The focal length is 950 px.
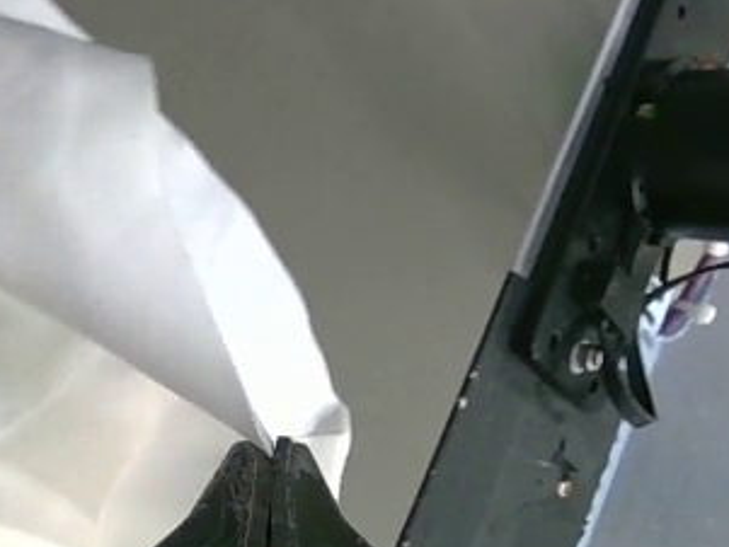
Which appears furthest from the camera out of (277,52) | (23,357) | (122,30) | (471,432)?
(471,432)

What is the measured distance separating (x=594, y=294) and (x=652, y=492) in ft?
0.486

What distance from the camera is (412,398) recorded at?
11.69 inches

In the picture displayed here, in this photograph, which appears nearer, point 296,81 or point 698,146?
point 296,81

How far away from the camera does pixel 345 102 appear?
25.4cm

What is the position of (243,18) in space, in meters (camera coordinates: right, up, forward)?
(-0.028, 0.059, 0.222)

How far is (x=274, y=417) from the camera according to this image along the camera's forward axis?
0.247 metres

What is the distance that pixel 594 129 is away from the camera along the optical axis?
0.355m

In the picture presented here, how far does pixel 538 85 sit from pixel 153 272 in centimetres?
23.5

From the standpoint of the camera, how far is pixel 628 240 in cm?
36.1

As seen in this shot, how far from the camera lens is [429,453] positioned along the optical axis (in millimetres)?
309

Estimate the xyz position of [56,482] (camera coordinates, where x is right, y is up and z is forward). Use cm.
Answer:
(-6.4, -4.4, 19.0)

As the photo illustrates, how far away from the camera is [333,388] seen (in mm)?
266

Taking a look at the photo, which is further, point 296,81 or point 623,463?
point 623,463

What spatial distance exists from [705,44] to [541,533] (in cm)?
20.7

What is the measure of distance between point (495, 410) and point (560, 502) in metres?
0.066

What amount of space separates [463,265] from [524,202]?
0.039 m

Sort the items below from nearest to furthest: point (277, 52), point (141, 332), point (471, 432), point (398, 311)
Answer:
point (141, 332), point (277, 52), point (398, 311), point (471, 432)

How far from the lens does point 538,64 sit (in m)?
0.326

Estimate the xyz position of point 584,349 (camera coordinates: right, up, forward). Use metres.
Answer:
(0.079, -0.028, 0.351)

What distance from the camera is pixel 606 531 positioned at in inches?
16.25

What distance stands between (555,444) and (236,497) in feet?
0.875

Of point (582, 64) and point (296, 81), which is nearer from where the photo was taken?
point (296, 81)
